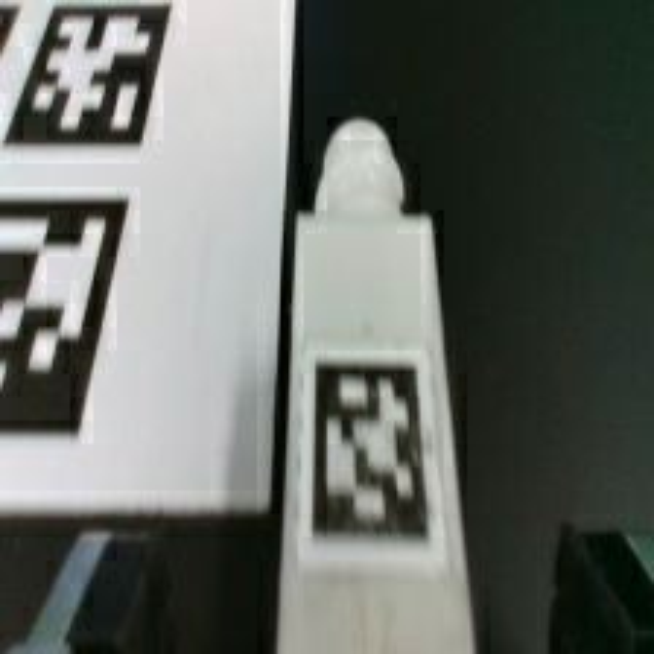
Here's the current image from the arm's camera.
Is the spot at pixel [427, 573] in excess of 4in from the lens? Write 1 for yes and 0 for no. 0
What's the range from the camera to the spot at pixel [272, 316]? I'd estimate 13.2cm.
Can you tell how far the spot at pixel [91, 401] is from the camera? That's 12.2cm.
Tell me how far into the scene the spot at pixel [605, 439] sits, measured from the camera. Maybe 11.9cm.
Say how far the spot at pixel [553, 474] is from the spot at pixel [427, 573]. Just about 5.5cm.
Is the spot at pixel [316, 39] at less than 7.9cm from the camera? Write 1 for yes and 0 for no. 0
